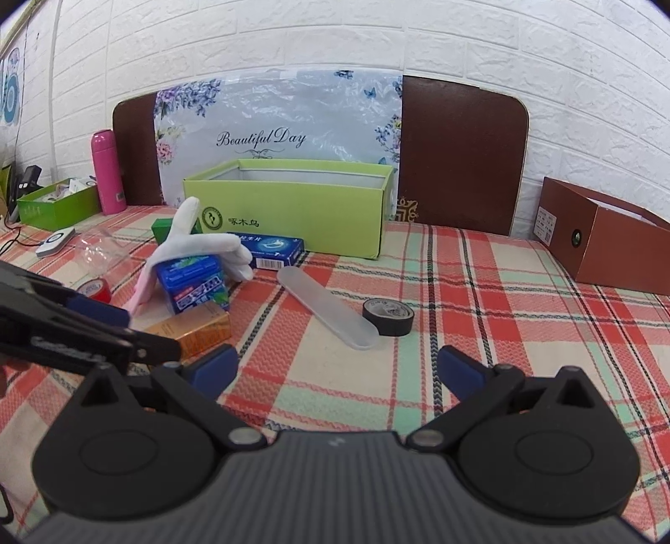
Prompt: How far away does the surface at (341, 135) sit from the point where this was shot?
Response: 18.4in

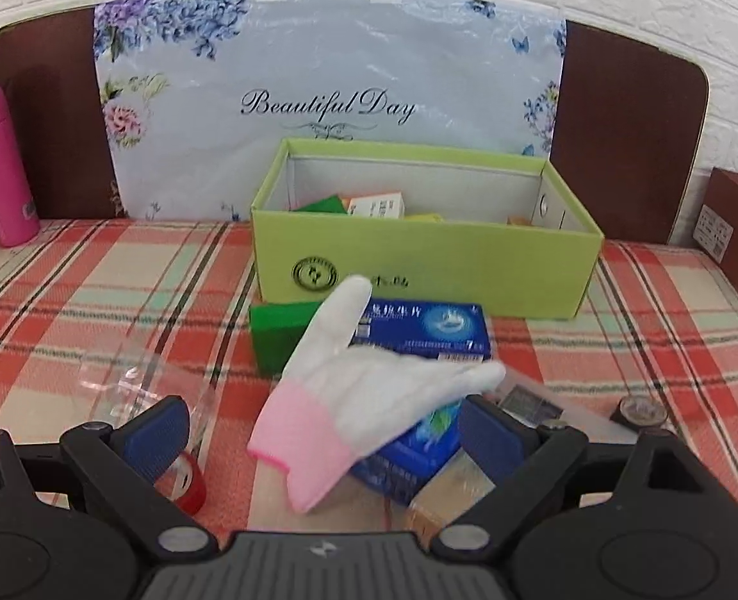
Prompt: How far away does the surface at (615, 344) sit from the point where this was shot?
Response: 15.2in

